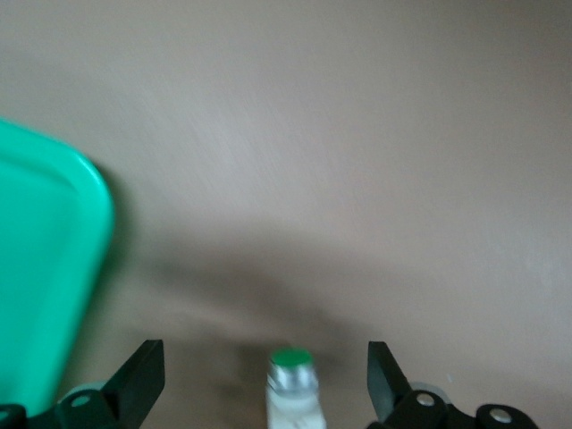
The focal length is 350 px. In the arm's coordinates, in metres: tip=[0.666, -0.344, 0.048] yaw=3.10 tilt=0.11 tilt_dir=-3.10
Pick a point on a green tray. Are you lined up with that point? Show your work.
Green tray: pixel (56, 206)
Where the gripper would land: (262, 308)
Gap right in the image ≈ -0.120 m
Gap up in the image ≈ 0.068 m
Image right, in the arm's axes = (cos(yaw), sin(yaw)) = (cos(3.10), sin(3.10)) = (-0.999, 0.042)
Image up, in the arm's axes = (-sin(yaw), cos(yaw)) = (-0.042, -0.999)
Move = gap right × image right + gap up × image up = -0.120 × (-0.999, 0.042) + 0.068 × (-0.042, -0.999) = (0.117, -0.073) m
Target = tip + move = (0.666, -0.344) + (0.117, -0.073) = (0.783, -0.417) m
Length of the move = √(0.117² + (-0.073)²) = 0.138 m
Lined up (within 0.02 m)? 0.138 ≥ 0.02, so no
